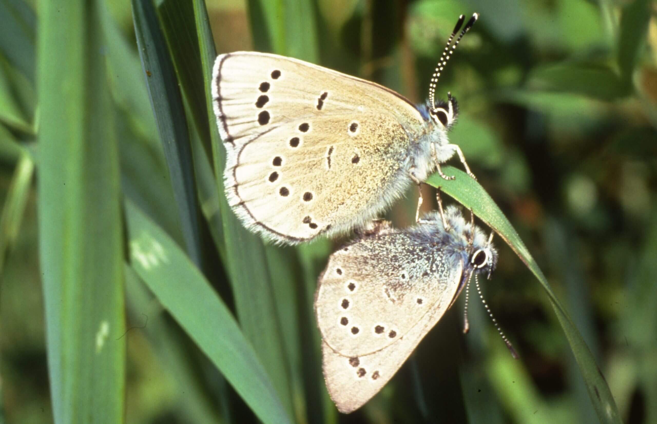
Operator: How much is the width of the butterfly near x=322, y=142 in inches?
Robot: 0.6 in
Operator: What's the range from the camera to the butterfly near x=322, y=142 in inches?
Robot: 2.0 in
